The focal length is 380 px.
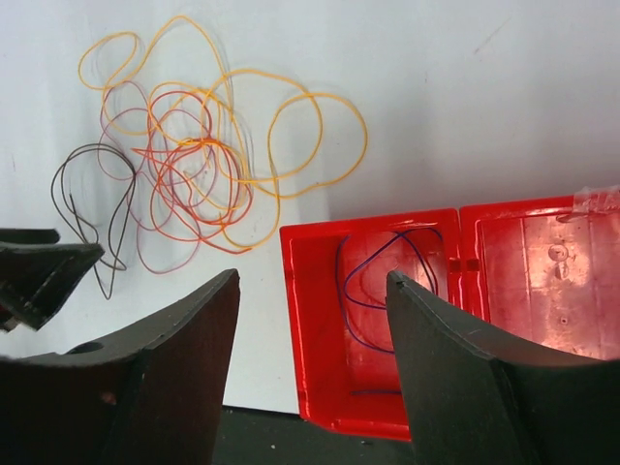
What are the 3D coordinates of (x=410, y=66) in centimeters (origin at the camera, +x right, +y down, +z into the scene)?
(7.6, -13.5, 30.0)

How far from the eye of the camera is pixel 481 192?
0.939 ft

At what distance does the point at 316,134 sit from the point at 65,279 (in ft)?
0.815

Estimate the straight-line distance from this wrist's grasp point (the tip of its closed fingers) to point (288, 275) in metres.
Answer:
0.121

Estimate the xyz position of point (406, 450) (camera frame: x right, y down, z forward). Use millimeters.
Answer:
(80, 187, 325)

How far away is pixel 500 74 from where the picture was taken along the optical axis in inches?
10.83

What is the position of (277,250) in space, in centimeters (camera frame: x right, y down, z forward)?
(-3.5, 1.4, 36.2)

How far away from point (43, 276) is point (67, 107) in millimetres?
271

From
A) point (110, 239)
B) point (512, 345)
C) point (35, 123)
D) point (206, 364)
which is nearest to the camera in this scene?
point (512, 345)

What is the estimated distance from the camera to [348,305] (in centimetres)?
33.2

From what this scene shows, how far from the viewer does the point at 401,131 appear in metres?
0.307

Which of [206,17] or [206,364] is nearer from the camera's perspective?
[206,364]

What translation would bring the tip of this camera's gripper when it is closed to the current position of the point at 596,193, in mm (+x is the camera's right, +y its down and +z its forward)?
(146, -38, 43)

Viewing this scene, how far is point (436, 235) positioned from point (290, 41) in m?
0.216

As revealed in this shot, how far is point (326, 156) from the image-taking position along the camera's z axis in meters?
0.334

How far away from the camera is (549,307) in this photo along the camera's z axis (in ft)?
0.888

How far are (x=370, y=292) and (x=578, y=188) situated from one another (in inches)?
6.71

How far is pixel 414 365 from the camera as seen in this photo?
0.106 m

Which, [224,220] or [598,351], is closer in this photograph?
[598,351]

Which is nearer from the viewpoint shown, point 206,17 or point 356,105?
point 356,105

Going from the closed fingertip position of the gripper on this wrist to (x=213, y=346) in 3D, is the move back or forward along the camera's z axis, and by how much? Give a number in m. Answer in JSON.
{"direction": "back", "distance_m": 0.039}

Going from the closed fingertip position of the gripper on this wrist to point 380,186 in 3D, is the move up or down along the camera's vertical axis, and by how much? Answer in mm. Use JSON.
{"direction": "up", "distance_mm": 58}

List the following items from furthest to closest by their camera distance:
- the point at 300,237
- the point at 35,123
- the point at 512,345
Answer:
the point at 35,123 > the point at 300,237 > the point at 512,345

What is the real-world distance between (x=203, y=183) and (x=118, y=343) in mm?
331

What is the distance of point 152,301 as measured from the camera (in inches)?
17.07

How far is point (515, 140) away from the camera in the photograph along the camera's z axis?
0.274m

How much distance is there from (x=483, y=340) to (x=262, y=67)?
339 mm
